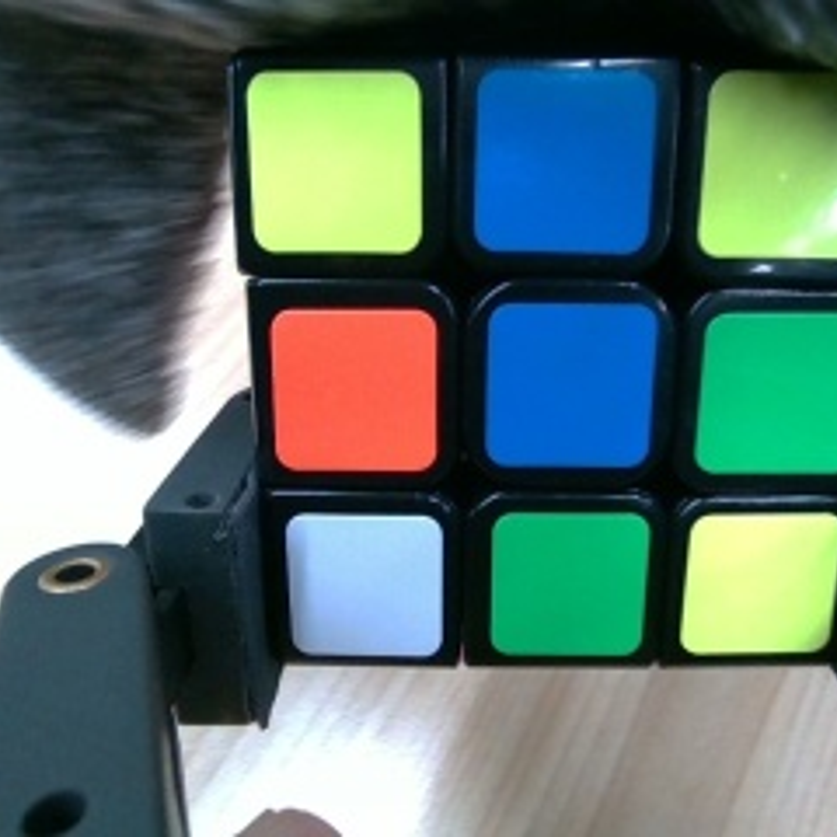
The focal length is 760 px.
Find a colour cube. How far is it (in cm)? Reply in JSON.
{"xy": [566, 242], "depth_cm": 7.1}
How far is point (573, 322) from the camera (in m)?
0.07
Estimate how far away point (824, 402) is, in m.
0.07
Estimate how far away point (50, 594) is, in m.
0.07
